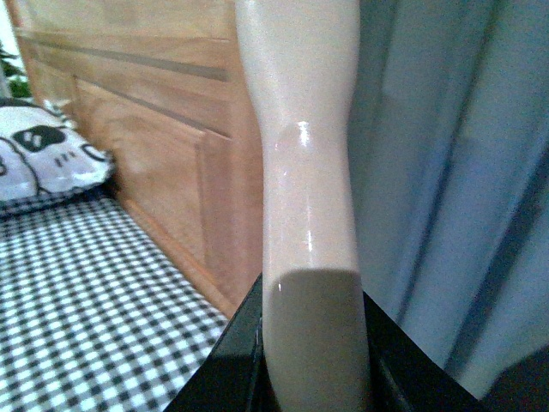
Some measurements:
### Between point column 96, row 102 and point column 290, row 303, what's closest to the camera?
point column 290, row 303

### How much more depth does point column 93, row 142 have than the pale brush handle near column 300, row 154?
0.681 meters

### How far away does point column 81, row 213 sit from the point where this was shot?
0.755 meters

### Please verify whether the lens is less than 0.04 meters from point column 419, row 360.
no

